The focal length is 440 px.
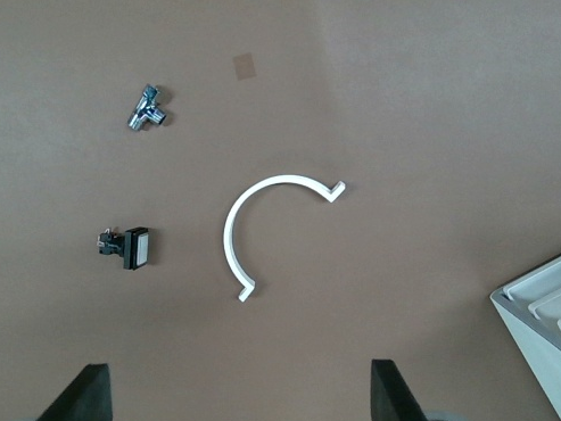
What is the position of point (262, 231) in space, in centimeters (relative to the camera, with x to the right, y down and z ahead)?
(-2.4, 2.7, 57.8)

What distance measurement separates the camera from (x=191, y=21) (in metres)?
0.54

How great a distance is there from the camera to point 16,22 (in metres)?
0.55

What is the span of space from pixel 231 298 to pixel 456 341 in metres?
0.31

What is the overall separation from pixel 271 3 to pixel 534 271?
47.3 centimetres

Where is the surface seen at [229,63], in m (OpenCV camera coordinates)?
(-0.065, -0.185, 0.549)

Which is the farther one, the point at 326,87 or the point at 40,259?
the point at 40,259

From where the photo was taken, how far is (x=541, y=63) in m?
0.54

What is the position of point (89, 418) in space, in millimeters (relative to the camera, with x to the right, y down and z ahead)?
(-58, 63, 132)

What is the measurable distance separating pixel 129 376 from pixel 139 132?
336 mm

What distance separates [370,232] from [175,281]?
0.27 m

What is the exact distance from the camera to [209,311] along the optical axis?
0.59 m

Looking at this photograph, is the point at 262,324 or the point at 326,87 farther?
the point at 262,324

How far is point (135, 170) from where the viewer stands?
1.872 ft

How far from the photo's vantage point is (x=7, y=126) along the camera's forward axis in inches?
22.29

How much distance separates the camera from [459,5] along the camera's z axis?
20.99 inches

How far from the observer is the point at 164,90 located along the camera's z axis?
55.5 centimetres

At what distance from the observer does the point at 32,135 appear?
56.7cm

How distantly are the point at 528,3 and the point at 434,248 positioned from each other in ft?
1.04

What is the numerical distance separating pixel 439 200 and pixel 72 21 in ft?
1.71
